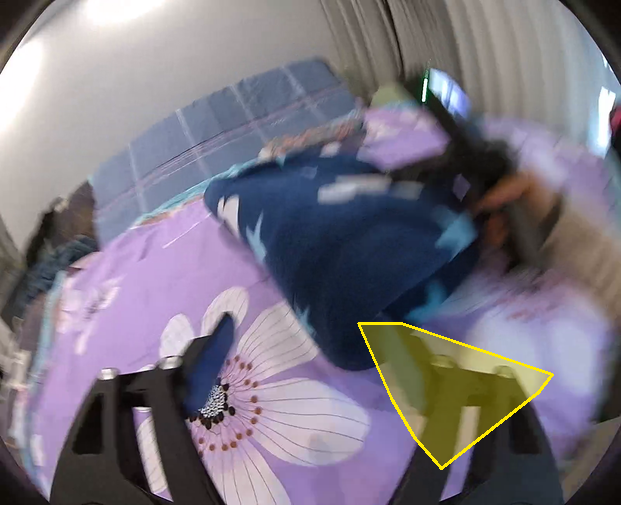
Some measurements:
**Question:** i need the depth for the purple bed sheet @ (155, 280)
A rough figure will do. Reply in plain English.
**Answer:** Roughly 363 millimetres from the viewpoint.

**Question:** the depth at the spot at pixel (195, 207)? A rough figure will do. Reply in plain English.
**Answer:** I'd estimate 803 millimetres.

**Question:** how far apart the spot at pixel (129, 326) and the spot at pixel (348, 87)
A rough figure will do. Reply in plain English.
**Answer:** Close to 1613 millimetres.

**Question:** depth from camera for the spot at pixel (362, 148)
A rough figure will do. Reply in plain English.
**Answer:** Roughly 464 millimetres from the viewpoint.

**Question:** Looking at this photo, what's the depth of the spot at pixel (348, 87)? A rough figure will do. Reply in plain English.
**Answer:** 1241 millimetres or so.

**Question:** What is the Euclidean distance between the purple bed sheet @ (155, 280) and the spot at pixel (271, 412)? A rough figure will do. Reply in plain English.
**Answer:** Looks like 325 millimetres.

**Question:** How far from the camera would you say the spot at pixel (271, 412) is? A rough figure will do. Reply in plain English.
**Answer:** Its depth is about 161 millimetres.

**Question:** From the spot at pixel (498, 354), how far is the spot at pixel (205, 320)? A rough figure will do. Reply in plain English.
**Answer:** The distance is about 304 millimetres.

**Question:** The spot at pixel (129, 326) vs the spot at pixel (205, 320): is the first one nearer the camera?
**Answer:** No

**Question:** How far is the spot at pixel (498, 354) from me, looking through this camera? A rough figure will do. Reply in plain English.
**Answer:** It's about 146 millimetres away.

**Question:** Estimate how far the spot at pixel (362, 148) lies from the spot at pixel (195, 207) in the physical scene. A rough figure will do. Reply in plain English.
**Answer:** 630 millimetres or so.

